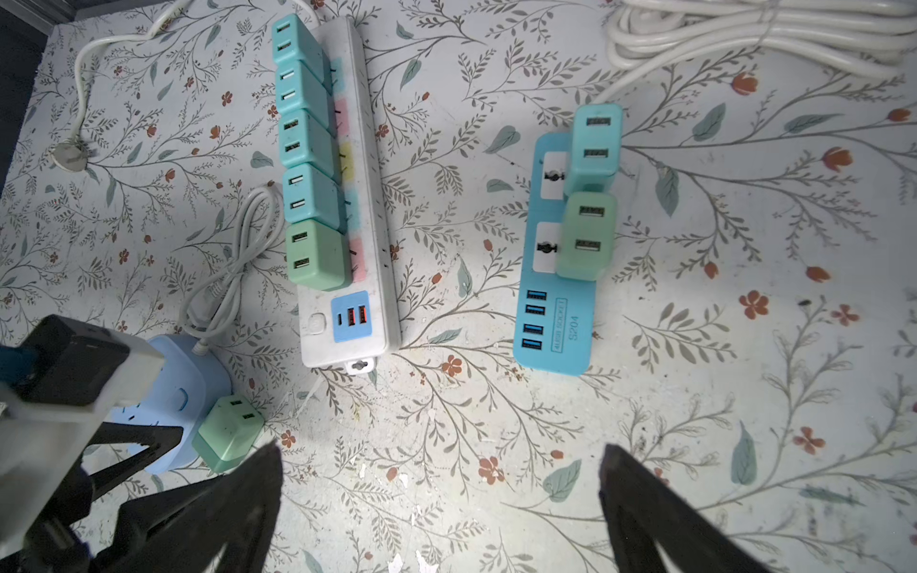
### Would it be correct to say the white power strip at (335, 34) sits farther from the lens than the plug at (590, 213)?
Yes

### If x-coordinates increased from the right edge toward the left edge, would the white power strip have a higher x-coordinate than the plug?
Yes

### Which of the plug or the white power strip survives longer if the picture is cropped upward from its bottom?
The white power strip

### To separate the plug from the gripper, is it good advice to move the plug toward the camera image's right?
Yes

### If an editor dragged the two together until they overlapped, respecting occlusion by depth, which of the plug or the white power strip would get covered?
The white power strip

